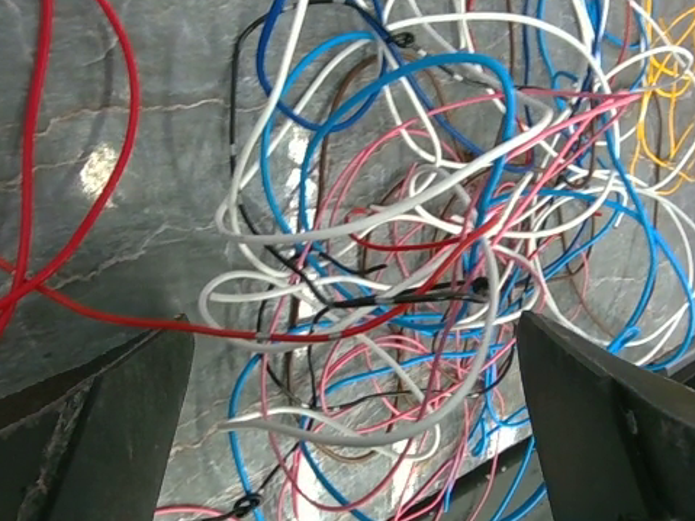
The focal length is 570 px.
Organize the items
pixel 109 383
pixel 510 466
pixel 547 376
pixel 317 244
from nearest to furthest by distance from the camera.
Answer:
pixel 109 383 < pixel 547 376 < pixel 317 244 < pixel 510 466

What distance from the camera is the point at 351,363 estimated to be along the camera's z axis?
0.643 feet

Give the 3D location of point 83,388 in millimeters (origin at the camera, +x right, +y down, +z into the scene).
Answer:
(-44, 21, 95)

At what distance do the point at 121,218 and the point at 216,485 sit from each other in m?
0.085

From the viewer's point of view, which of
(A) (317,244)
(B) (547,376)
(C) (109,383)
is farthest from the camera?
(A) (317,244)

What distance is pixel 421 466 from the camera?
235 mm

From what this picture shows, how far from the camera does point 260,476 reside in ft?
0.592

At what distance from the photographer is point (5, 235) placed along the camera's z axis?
123 mm

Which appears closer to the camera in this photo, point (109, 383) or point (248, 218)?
point (109, 383)

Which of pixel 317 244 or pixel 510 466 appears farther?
pixel 510 466

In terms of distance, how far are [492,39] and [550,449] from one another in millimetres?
155

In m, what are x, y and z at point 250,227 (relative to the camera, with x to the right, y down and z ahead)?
(-0.027, -0.009, 0.159)

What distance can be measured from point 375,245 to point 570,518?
0.093 meters

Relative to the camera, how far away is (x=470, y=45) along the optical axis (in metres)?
0.194

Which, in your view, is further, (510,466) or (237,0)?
(510,466)

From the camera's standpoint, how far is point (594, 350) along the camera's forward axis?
4.49 inches

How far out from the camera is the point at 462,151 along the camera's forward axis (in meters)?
0.211

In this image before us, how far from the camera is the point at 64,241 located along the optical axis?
13.1cm

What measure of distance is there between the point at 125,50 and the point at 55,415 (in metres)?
0.082

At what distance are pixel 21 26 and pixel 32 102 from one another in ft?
0.050

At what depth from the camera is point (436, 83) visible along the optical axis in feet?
0.637

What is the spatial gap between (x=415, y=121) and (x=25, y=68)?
0.118 meters

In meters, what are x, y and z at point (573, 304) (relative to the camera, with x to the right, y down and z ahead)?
(0.119, 0.023, 0.296)
